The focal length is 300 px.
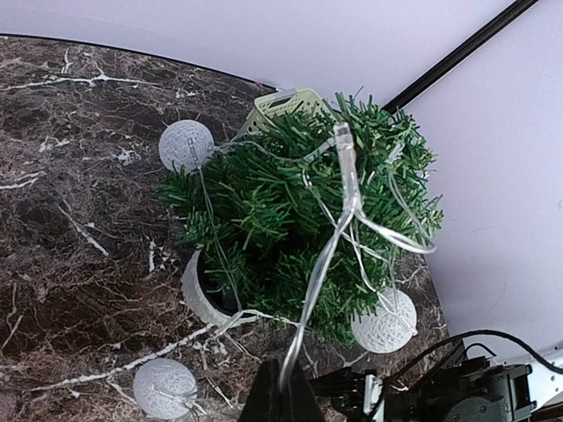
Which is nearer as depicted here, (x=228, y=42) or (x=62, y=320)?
(x=62, y=320)

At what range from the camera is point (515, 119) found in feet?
1.92

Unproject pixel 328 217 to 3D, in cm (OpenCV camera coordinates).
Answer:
(3.2, 0.3, 17.4)

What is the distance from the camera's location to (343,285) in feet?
0.60

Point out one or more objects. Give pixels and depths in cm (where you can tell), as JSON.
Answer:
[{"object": "tree", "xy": [299, 220], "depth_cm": 18.5}, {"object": "clear light string", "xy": [347, 188]}]

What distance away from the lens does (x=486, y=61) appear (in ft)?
2.07

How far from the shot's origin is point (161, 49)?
51.3 centimetres

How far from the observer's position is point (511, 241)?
23.76 inches

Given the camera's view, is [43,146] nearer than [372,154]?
No

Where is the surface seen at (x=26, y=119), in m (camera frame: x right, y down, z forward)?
(-0.332, -0.125, 0.297)

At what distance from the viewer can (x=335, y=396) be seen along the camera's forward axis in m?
0.21

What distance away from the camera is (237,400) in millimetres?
310

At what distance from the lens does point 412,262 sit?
26.81 inches

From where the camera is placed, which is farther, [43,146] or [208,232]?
[43,146]

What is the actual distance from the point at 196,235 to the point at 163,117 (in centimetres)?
30.9

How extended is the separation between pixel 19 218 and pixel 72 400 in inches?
7.95

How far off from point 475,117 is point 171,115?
0.77 metres

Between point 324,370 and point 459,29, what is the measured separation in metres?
0.88
